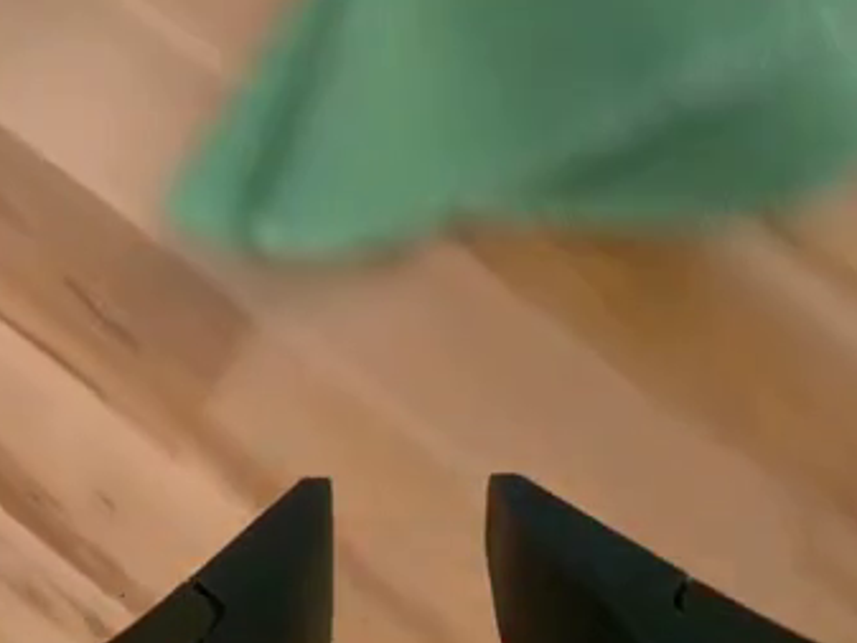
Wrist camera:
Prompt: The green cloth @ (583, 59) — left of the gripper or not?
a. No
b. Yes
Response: a

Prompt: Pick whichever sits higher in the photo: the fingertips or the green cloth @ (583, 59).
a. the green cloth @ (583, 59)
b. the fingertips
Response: a

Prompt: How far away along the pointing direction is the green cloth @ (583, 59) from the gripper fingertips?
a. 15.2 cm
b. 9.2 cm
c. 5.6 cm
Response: b

